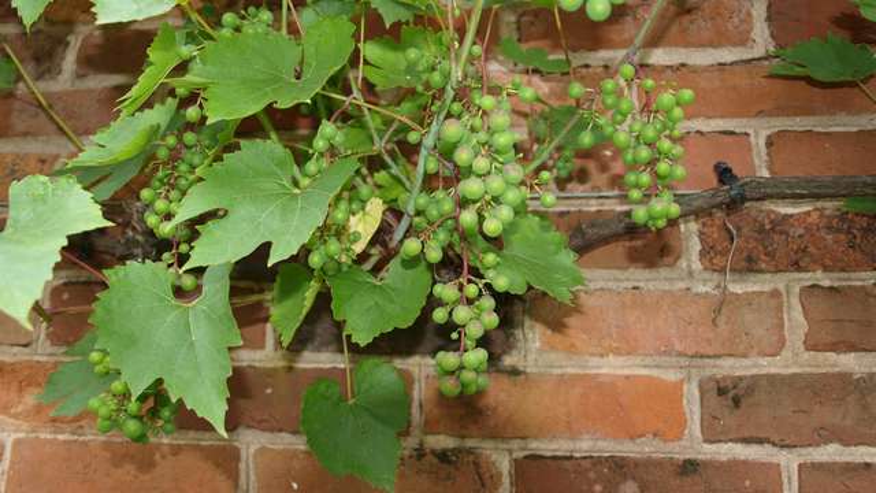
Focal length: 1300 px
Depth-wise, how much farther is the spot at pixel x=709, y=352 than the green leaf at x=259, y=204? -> 19.6 cm.
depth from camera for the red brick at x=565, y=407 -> 110.8 cm.
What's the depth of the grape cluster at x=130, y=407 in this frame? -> 102.2 cm.
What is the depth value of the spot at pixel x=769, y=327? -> 109.5 cm.
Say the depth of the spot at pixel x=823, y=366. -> 108.1 cm.
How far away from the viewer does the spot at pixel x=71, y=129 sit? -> 123.9 cm.
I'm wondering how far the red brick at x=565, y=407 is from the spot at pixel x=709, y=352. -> 13.0 cm.
